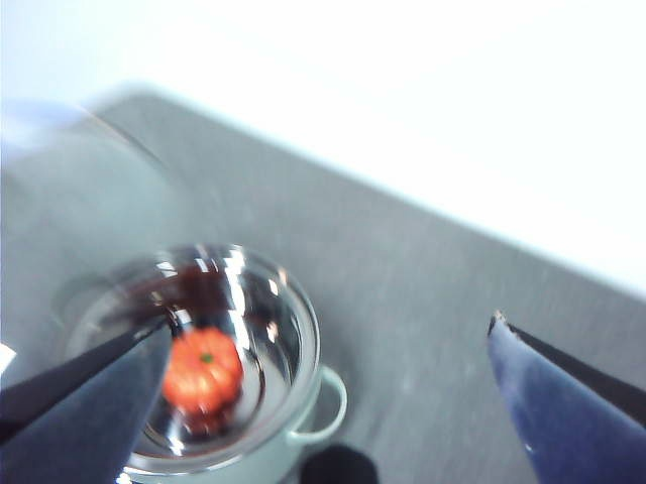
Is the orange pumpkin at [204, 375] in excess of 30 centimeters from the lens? Yes
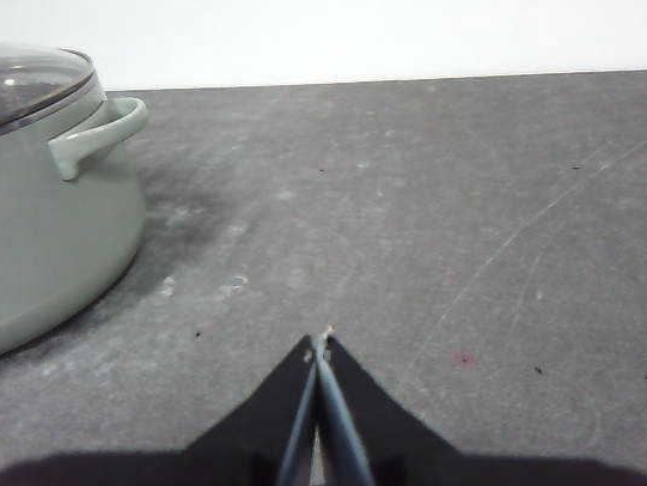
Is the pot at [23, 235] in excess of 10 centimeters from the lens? Yes
